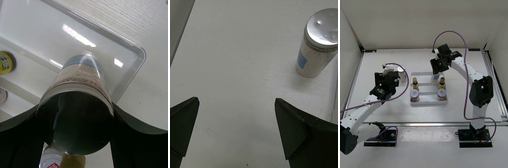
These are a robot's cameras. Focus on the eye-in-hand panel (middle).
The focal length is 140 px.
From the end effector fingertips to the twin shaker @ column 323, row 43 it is 139 mm.
